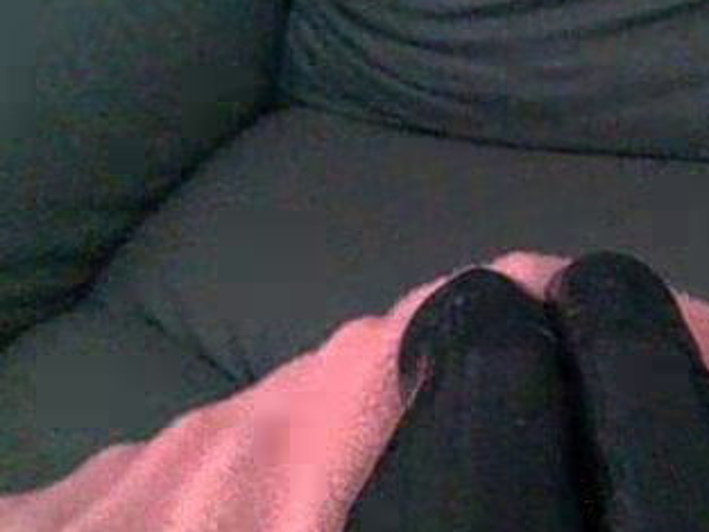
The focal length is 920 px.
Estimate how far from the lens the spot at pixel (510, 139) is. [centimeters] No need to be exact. I'd estimate 67cm.
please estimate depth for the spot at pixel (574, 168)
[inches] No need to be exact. 25in.
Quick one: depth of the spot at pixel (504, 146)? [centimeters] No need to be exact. The camera is 67cm from the spot at pixel (504, 146).
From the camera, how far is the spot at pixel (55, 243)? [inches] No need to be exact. Around 23in.
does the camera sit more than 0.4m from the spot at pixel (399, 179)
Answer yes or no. Yes
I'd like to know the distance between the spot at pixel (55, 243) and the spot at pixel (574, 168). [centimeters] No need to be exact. I'd say 35cm.
